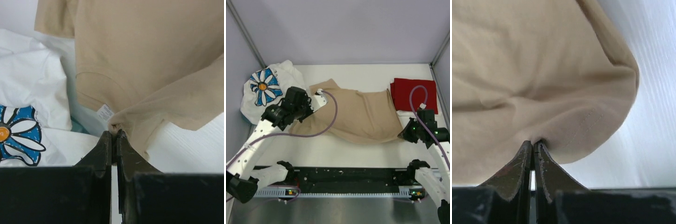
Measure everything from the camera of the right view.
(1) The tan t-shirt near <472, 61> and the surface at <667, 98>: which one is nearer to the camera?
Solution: The surface at <667, 98>
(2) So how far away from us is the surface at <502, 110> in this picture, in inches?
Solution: 11.0 in
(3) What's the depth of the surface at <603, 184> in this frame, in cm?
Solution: 27.8 cm
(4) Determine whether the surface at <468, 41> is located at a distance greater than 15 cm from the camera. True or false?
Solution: True
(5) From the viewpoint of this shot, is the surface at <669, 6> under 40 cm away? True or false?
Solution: True
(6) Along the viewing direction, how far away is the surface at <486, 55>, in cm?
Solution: 24.5 cm
